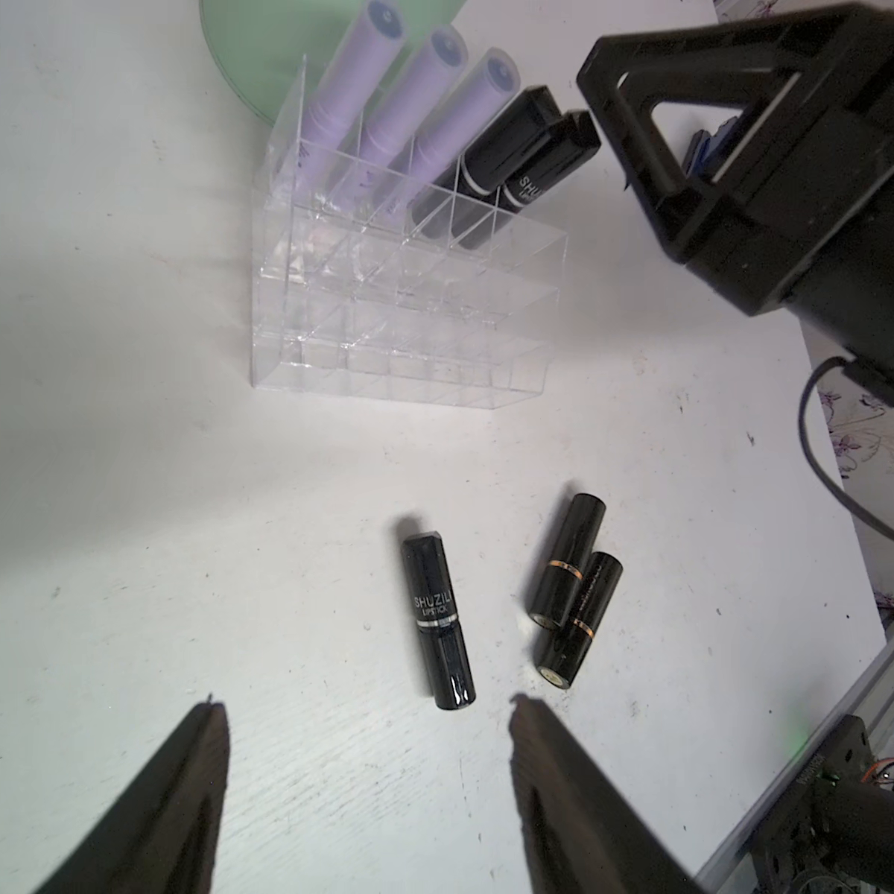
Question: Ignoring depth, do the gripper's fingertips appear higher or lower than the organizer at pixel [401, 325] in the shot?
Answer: lower

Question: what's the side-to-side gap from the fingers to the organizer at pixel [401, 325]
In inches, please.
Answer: right 0.6 inches

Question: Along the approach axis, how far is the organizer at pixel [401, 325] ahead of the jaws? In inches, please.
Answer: 7.9 inches

